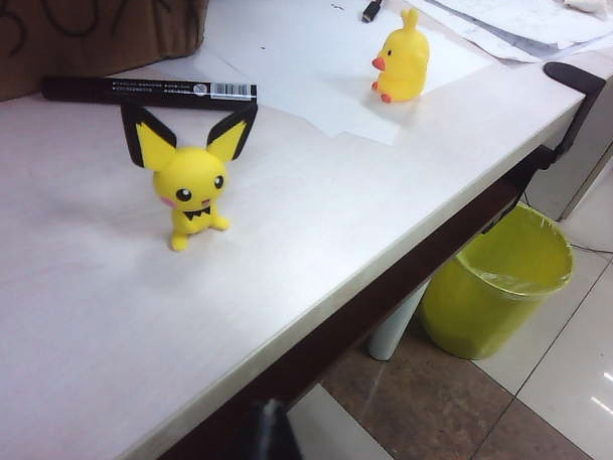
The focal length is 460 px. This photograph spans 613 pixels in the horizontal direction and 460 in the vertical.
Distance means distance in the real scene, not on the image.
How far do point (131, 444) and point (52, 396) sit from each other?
3.8 centimetres

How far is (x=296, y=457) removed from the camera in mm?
78

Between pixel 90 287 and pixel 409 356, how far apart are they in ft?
3.02

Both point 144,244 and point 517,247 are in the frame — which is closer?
point 144,244

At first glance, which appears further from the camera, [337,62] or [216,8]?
[216,8]

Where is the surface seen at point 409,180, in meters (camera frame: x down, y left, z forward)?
(-0.031, -0.065, 0.289)

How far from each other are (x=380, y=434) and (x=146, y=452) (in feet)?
2.71

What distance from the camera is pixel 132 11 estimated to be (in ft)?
1.02

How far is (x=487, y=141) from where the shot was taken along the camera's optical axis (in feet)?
1.08

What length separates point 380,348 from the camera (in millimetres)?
959

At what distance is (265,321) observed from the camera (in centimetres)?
20.7

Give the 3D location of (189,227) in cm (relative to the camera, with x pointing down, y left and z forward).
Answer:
(-0.1, 5.8, 22.9)

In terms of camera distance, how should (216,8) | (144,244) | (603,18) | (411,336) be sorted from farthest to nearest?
(411,336) > (603,18) > (216,8) > (144,244)

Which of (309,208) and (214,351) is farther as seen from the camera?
(309,208)

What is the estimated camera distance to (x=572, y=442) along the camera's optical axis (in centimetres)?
93.0

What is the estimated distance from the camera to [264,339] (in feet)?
0.66

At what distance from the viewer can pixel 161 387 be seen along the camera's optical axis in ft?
0.60

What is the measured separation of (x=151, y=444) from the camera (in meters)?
0.17

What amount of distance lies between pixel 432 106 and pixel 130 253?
0.25 m

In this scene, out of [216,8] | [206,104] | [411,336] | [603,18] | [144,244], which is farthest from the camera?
[411,336]

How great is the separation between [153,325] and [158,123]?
3.45 inches

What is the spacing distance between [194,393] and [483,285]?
78.0 cm

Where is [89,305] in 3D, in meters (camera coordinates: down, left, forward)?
(0.034, 0.097, 0.205)
